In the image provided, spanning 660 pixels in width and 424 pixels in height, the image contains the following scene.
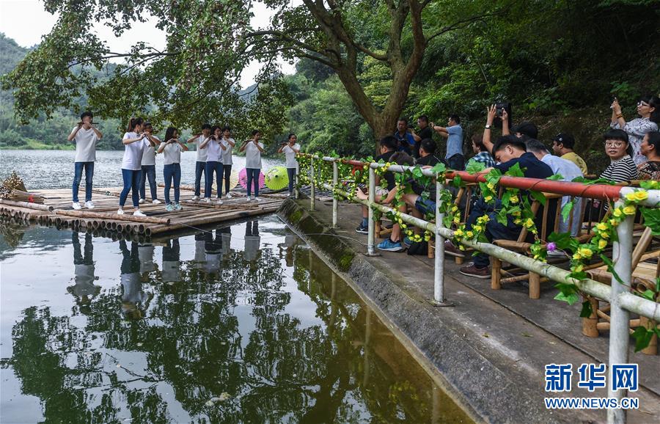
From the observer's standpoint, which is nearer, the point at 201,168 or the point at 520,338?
the point at 520,338

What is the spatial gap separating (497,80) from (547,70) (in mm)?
1456

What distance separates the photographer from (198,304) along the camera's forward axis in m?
5.12

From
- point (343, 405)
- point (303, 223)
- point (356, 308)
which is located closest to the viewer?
point (343, 405)

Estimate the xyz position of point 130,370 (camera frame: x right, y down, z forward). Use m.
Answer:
(-1.32, 1.05, 3.64)

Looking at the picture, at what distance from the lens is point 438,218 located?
4199 mm

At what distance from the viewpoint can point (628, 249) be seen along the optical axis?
2307mm

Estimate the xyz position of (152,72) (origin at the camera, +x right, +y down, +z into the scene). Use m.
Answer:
(-3.74, -2.93, 11.55)

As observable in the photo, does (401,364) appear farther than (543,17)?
No

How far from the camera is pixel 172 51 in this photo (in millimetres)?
11352

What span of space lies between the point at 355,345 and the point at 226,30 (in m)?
5.60

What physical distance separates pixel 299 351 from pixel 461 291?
58.1 inches

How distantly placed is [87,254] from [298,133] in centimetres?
3630

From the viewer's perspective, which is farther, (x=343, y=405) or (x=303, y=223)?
(x=303, y=223)

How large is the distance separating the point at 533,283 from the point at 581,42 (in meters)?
9.17

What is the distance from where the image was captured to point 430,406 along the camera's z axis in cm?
319

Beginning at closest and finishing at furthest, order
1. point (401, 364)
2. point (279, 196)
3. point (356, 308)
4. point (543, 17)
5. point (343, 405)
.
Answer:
point (343, 405) → point (401, 364) → point (356, 308) → point (543, 17) → point (279, 196)

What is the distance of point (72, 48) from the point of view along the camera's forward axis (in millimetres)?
10531

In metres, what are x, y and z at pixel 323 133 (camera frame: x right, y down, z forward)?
(-0.41, -4.65, 32.25)

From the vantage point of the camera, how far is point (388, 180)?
255 inches

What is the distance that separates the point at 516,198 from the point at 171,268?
177 inches

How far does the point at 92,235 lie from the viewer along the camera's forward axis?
8945mm

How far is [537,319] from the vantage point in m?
3.81
